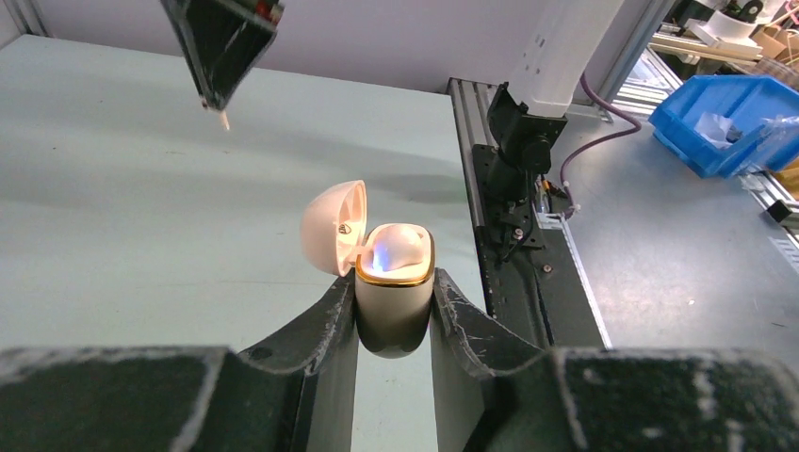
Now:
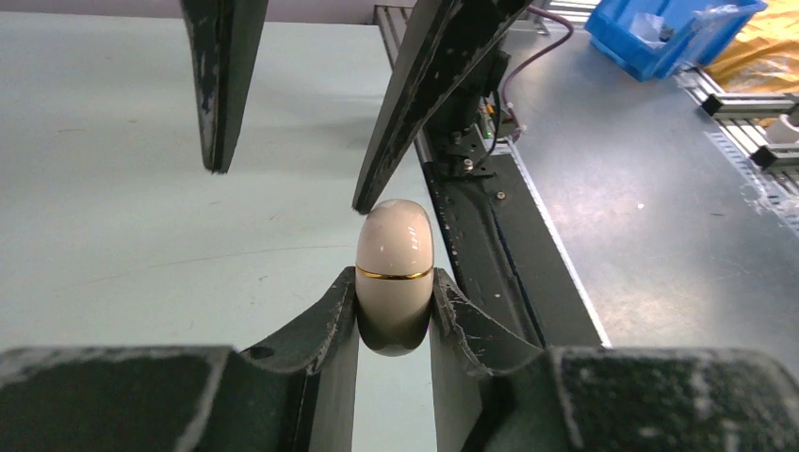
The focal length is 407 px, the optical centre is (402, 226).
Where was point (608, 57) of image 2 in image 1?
[670, 151]
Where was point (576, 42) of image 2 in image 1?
[638, 133]
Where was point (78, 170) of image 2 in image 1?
[173, 187]
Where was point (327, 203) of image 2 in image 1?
hidden
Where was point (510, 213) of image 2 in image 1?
[554, 287]
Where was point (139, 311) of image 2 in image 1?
[199, 319]
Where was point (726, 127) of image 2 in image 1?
[794, 236]
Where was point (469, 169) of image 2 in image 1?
[519, 239]
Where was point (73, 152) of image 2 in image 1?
[172, 171]
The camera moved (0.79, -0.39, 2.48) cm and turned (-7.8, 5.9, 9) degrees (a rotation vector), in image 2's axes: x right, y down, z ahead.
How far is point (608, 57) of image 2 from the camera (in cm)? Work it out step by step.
In image 1: (670, 151)
Lens distortion: small
Without the rotation = (670, 151) rotated by (7.8, -5.9, -9) degrees = (604, 61)
Parallax in x = 604 − 608 = -4 px, too small to triangulate
Depth by eye ≈ 72.1 cm
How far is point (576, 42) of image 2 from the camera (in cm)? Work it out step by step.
In image 1: (638, 133)
Lens distortion: small
Without the rotation = (638, 133) rotated by (7.8, -5.9, -9) degrees = (573, 46)
Parallax in y = 46 − 42 = 4 px, too small to triangulate
Depth by eye ≈ 73.6 cm
